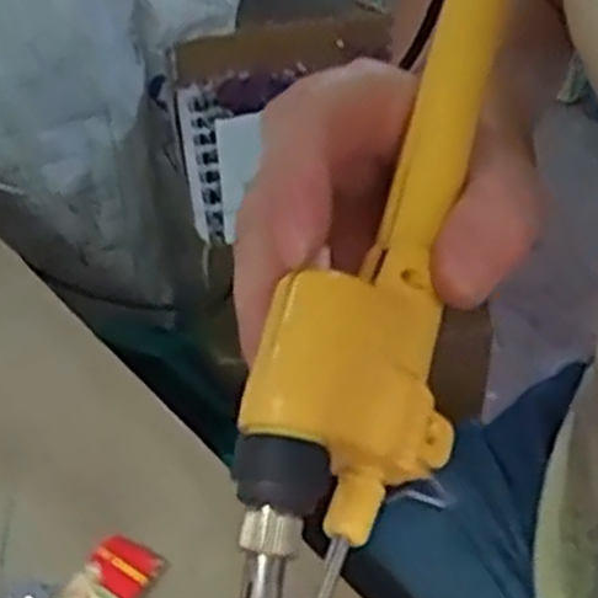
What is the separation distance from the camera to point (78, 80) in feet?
2.66

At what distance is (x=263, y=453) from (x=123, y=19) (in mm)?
724

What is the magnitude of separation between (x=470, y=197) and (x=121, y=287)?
73.7 centimetres

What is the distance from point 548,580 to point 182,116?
25.06 inches

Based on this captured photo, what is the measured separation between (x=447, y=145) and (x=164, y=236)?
76.8 cm

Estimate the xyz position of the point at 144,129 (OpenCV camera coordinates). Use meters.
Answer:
(-0.145, -0.158, 0.919)

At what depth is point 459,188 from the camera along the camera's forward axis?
231mm

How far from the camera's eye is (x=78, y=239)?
33.88 inches

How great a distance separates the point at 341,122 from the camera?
224mm

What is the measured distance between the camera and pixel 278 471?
186 millimetres

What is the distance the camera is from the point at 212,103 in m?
0.94

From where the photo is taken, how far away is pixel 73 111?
0.82 m

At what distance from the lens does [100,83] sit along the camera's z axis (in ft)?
2.72

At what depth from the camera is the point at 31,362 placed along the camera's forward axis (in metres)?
0.41

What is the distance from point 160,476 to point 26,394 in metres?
0.09

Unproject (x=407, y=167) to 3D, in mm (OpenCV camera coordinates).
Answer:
(25, -31, 233)

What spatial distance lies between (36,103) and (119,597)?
564 millimetres

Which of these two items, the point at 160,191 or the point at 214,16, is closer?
the point at 214,16

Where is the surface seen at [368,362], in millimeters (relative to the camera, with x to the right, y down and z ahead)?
(14, 13, 197)
